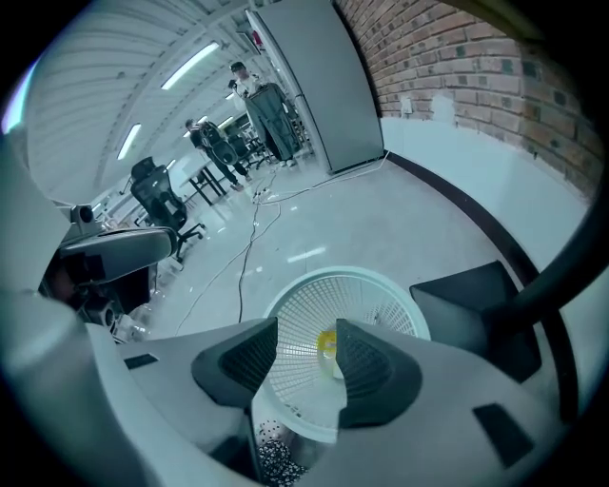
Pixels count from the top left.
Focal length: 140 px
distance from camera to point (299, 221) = 0.90 metres.
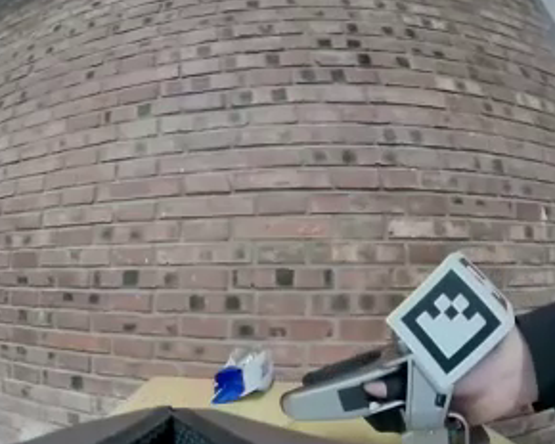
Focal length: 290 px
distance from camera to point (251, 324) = 0.65 metres.
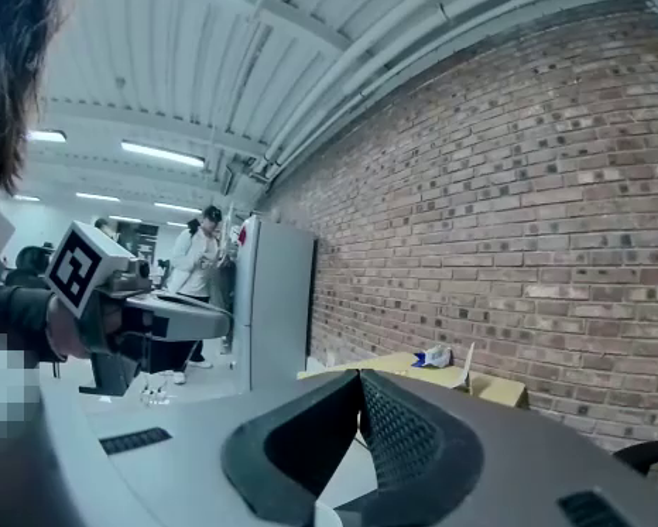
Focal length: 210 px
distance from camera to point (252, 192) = 3.83 metres.
